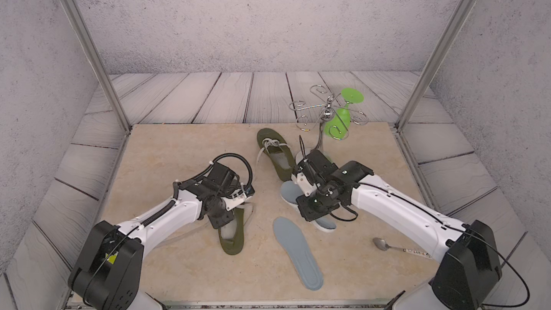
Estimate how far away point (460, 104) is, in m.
0.930
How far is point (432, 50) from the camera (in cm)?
100.4
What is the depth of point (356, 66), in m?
1.066
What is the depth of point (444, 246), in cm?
44.2
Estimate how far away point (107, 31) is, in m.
0.956
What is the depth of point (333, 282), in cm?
82.8
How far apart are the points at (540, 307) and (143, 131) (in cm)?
133.9
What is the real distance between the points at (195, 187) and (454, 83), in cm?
89.9
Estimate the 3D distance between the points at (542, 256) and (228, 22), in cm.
103.1
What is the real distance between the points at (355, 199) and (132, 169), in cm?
84.5
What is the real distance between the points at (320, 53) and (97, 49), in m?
0.777
